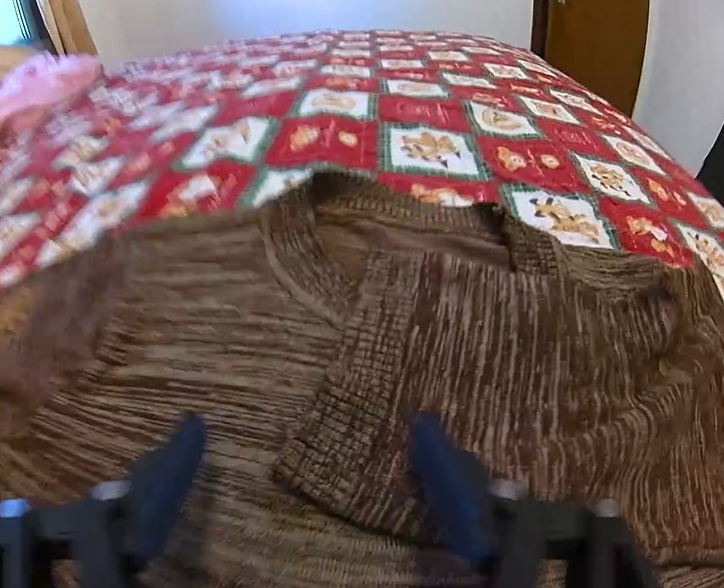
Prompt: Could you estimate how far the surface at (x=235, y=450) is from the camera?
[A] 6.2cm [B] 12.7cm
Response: B

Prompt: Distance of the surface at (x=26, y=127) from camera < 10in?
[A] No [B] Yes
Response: A

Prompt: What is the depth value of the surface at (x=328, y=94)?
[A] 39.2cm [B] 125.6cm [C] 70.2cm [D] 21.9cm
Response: A

